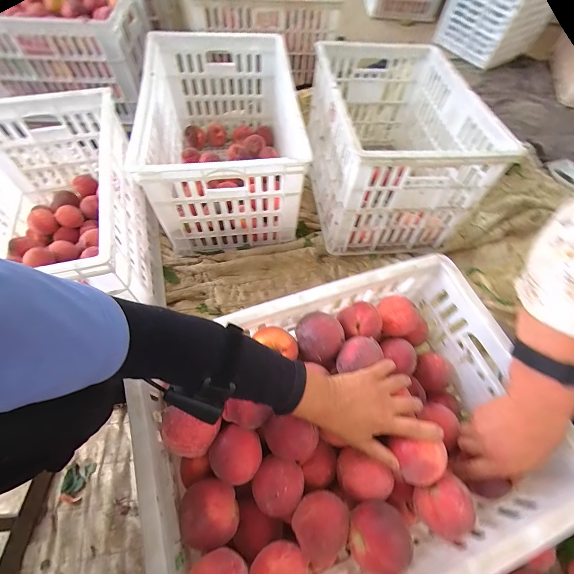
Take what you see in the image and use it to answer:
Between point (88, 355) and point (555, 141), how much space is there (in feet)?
5.269

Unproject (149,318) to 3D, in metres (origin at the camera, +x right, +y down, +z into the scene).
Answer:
(-0.134, 0.030, 0.287)

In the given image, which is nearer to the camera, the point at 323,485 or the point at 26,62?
the point at 323,485

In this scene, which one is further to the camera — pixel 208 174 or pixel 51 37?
pixel 51 37

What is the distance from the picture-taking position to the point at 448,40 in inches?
53.25

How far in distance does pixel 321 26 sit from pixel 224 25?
1.179 ft

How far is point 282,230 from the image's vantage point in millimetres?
784

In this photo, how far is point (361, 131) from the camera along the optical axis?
105.7 cm

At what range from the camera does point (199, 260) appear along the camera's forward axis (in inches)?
31.09

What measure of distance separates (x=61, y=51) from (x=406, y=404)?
1.171m

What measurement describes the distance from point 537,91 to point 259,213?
4.671 ft

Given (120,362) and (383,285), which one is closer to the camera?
(120,362)

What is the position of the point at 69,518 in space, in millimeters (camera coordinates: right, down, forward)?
(-392, 418, 534)

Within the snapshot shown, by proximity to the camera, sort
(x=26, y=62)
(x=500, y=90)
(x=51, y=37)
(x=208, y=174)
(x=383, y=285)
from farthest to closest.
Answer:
(x=500, y=90) > (x=26, y=62) > (x=51, y=37) > (x=208, y=174) > (x=383, y=285)

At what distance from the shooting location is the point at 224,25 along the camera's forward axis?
109.1 centimetres

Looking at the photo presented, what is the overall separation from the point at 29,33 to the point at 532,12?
1644 millimetres

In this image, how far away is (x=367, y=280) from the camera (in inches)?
17.56

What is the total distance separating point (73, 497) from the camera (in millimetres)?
548

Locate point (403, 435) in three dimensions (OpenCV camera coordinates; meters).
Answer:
(0.145, 0.184, 0.367)

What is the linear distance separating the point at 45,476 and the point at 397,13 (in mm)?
2254

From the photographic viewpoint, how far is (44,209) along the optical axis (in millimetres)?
752

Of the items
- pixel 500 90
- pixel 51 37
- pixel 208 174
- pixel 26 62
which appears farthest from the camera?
pixel 500 90

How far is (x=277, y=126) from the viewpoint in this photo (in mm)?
1035
